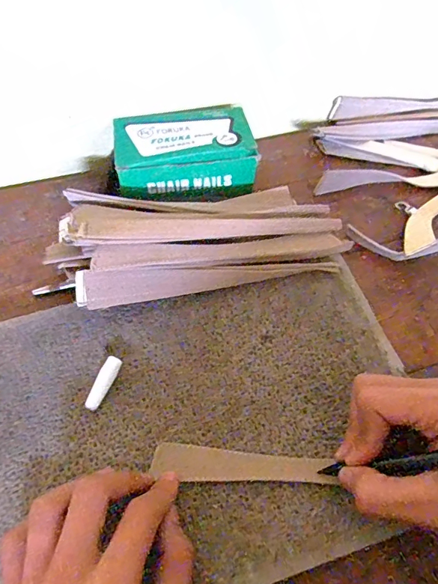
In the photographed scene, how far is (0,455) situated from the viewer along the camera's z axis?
268 millimetres

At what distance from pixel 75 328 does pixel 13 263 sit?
0.326 ft

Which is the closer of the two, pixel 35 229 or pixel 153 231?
pixel 153 231

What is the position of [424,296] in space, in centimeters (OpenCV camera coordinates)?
(17.2, 0.4, 36.7)

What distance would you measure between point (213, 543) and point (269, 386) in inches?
4.11

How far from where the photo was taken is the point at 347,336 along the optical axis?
32.3 cm

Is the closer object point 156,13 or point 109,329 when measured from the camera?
point 109,329

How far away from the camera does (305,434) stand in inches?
11.19

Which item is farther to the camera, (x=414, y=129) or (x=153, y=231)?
(x=414, y=129)

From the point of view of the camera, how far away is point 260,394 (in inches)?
11.77

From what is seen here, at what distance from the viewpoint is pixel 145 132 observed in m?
0.389

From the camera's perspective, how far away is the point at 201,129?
38.8 cm

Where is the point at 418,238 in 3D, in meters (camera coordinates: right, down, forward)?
(0.171, -0.046, 0.377)

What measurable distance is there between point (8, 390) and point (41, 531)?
0.110 meters

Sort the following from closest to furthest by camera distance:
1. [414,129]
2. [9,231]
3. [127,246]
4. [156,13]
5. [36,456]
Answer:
1. [36,456]
2. [127,246]
3. [9,231]
4. [414,129]
5. [156,13]

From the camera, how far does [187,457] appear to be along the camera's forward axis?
0.887 feet

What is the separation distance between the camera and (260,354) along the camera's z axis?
315 mm

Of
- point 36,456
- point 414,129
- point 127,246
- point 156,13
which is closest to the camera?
point 36,456

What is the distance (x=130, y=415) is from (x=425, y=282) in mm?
265

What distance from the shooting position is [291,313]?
0.333 meters

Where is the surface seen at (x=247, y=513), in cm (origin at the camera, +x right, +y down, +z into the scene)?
(1.7, 13.3, 25.6)

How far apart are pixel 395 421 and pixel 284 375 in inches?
3.66

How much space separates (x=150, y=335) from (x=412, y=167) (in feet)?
1.018
